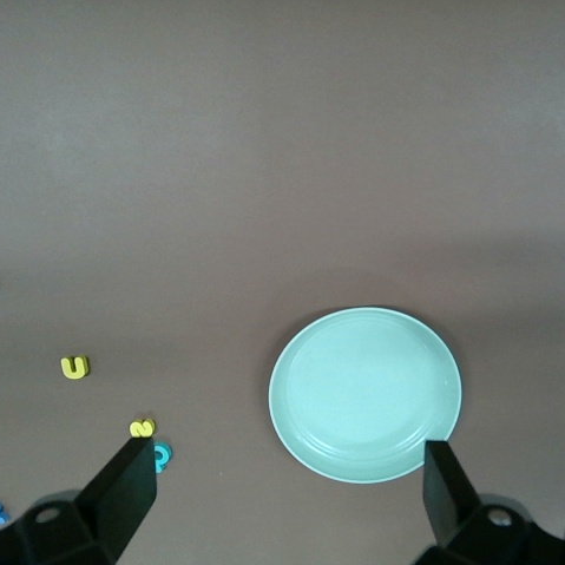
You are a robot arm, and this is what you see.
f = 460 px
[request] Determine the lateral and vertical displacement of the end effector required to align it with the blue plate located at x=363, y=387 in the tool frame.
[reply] It's 57 mm to the right and 88 mm down in the gripper's frame.
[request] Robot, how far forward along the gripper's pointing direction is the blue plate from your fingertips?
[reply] 316 mm along the approach axis.
